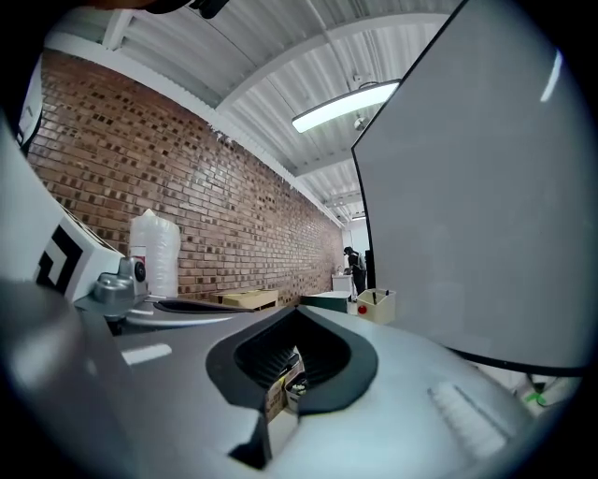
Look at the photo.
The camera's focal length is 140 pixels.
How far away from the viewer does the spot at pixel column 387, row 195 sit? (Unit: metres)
0.496 metres.
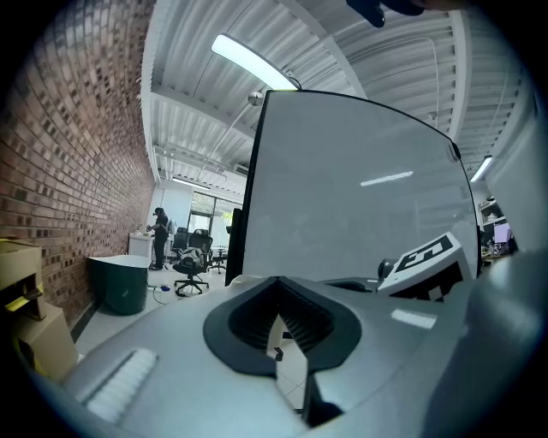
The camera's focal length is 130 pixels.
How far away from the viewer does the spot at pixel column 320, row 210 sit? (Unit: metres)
0.326 metres.
